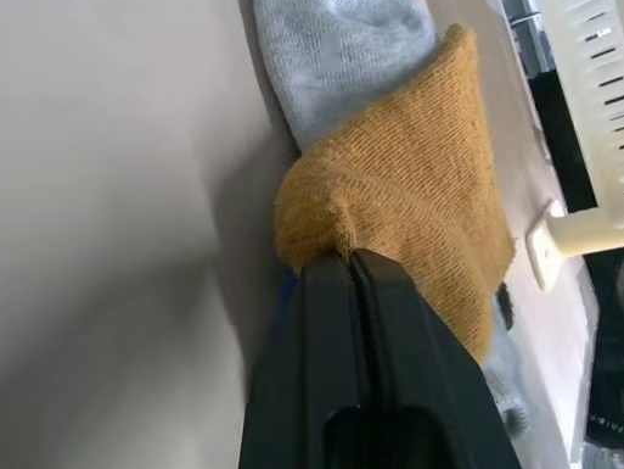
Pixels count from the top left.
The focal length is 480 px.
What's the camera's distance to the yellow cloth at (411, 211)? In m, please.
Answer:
Roughly 0.119 m from the viewpoint.
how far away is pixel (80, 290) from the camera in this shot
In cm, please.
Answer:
Approximately 8.0 cm.
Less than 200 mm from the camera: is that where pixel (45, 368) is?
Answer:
yes
